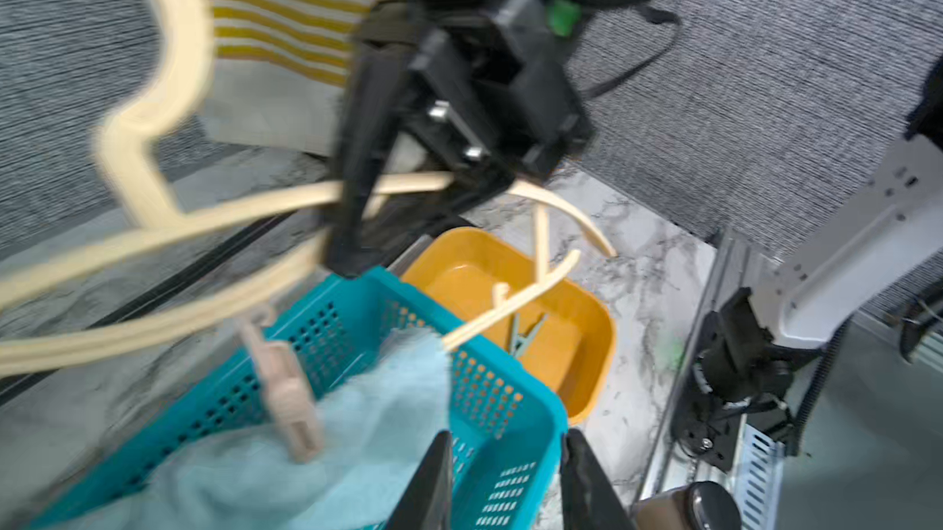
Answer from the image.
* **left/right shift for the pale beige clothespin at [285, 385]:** 3.5 in left
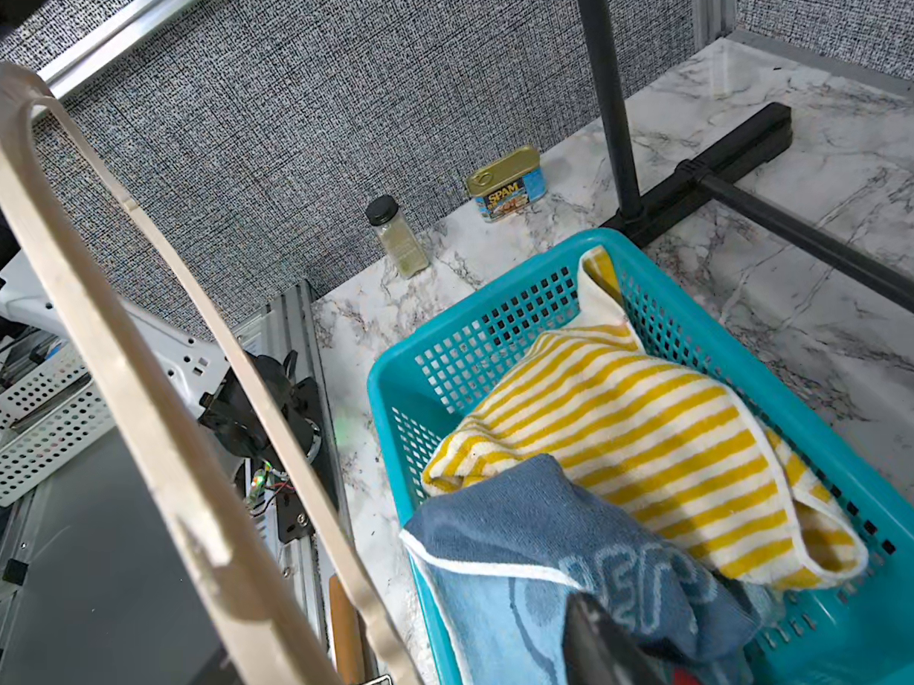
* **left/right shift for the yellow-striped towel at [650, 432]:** 6.0 in right
